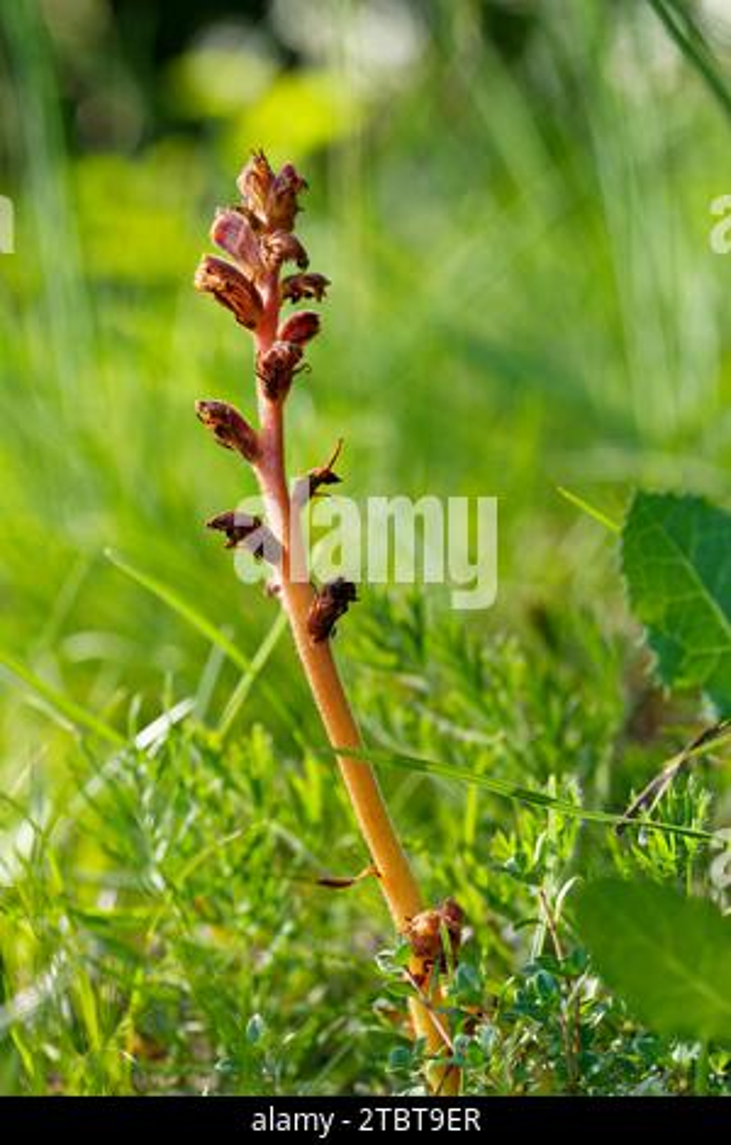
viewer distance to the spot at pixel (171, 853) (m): 0.535
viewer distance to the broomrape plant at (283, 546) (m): 0.451
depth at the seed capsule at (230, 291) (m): 0.454
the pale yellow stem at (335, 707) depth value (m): 0.455
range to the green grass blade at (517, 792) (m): 0.462
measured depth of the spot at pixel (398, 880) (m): 0.464
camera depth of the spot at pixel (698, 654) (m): 0.531
